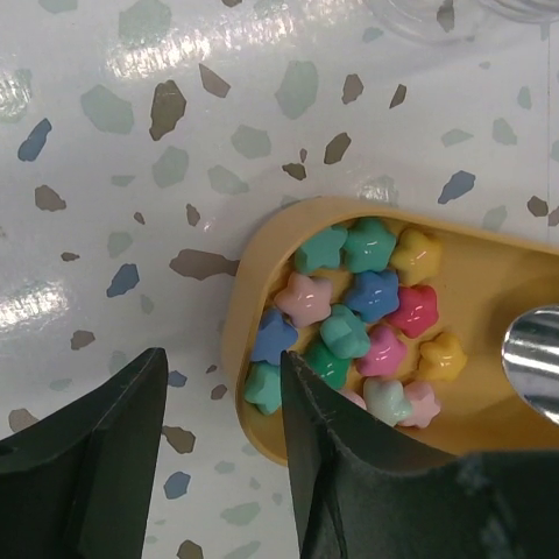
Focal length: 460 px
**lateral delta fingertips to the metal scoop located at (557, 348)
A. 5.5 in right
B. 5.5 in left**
A

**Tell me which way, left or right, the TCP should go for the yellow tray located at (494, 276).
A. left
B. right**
B

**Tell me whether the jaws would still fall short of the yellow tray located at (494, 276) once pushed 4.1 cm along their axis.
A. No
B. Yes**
B

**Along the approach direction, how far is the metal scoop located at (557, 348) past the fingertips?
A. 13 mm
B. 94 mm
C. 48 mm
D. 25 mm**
D

